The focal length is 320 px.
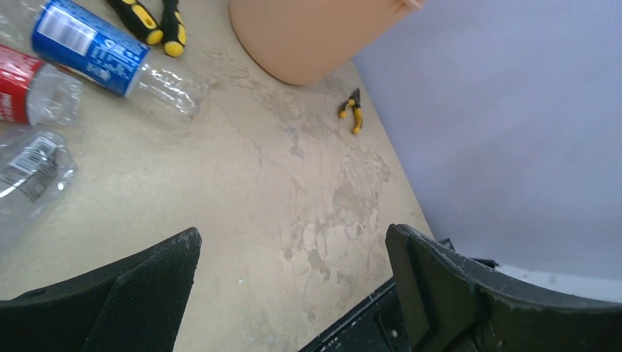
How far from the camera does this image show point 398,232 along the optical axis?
0.13 meters

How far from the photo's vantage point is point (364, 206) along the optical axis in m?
0.57

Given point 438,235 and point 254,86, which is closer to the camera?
point 254,86

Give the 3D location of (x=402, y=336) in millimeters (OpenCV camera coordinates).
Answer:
(133, 241, 477)

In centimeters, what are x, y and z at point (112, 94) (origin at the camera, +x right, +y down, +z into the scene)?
(-20.8, -8.5, 32.2)

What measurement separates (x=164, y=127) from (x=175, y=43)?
0.357 ft

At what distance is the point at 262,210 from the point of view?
15.86 inches

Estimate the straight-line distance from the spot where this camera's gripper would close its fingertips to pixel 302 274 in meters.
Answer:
0.28

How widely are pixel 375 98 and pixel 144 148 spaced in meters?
0.66

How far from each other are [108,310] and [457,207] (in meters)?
0.78

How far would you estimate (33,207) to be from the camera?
0.22 m

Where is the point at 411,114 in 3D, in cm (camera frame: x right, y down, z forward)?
(24.3, -15.8, 79.8)

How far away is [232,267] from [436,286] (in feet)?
0.93

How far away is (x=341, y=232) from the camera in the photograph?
49.8 centimetres

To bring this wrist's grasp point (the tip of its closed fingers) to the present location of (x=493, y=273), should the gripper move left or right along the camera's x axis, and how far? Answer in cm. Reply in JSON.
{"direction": "right", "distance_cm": 5.8}

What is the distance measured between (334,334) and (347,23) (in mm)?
420

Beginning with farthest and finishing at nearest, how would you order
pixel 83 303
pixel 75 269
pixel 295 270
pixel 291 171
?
pixel 291 171, pixel 295 270, pixel 75 269, pixel 83 303

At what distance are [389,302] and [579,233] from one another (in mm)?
419

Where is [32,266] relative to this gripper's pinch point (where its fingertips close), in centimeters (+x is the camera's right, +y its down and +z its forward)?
(-19.8, 4.0, 8.0)

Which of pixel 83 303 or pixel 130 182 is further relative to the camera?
pixel 130 182

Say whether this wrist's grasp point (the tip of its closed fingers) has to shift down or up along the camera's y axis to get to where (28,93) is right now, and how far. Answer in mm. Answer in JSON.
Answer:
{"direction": "up", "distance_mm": 83}

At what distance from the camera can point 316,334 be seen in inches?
15.14

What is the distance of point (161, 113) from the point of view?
32.4cm

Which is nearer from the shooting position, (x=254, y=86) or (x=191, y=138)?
(x=191, y=138)

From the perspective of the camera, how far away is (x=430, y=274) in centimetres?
9.9

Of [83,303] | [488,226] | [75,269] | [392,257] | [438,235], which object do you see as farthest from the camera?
[438,235]

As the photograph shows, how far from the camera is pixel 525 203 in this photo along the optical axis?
65.8cm
